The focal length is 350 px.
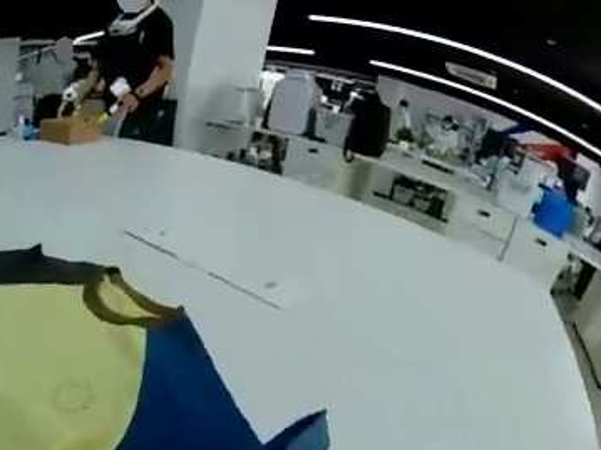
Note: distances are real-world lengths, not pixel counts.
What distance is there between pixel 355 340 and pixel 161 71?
1.61m

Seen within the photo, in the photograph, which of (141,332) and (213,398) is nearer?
(213,398)

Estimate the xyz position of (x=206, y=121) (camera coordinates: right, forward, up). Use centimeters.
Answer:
(-77.6, 290.1, 92.0)

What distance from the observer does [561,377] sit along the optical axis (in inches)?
14.96

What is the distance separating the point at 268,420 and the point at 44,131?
1439 millimetres

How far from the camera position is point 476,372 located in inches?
13.97

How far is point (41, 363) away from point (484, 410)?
0.43 metres

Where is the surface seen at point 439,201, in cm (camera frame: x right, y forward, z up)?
(187.5, 457.0, 37.7)

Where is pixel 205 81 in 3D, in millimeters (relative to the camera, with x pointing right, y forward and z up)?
(-766, 2775, 1258)

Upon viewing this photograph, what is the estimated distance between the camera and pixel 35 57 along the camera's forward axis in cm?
416.1

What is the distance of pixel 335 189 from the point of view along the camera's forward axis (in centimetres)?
238.4

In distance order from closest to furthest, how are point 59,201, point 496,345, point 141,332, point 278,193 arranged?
1. point 141,332
2. point 496,345
3. point 59,201
4. point 278,193

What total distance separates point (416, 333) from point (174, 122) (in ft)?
9.18

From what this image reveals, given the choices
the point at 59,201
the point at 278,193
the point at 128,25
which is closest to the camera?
the point at 59,201

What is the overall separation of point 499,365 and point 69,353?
48.4 centimetres

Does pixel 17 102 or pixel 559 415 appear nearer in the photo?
pixel 559 415

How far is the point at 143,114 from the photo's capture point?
152.7 centimetres

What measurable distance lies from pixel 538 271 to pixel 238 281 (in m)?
2.06

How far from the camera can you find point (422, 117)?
5.67m

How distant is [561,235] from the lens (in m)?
1.82

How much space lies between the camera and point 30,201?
1.815 ft

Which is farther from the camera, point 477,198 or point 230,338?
point 477,198

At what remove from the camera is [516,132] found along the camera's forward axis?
4.90 metres
